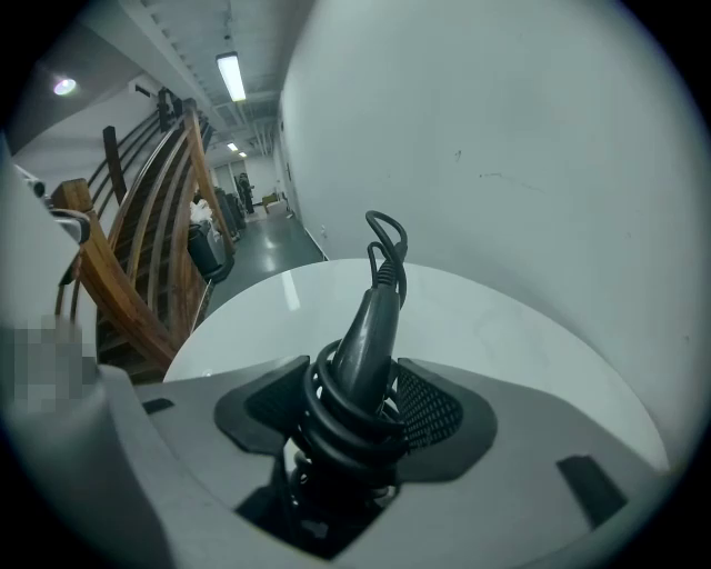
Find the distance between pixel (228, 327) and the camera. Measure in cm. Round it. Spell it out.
twenty-four centimetres
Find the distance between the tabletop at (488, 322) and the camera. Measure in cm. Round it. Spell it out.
twenty-one centimetres
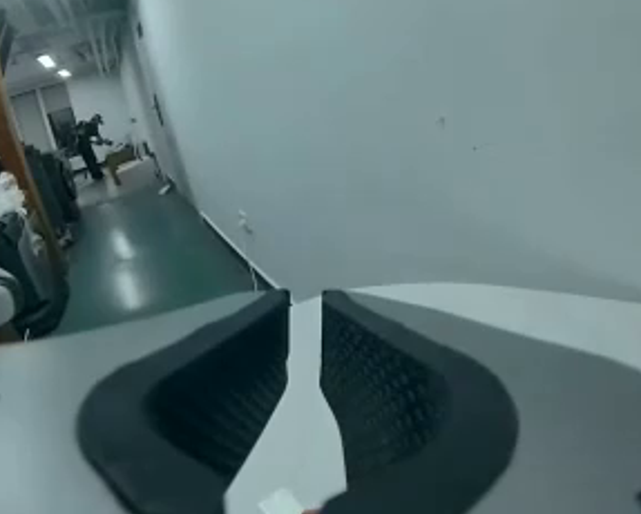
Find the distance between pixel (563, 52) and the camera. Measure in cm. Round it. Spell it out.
twenty-nine centimetres
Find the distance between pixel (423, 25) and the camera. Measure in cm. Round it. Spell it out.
forty-one centimetres
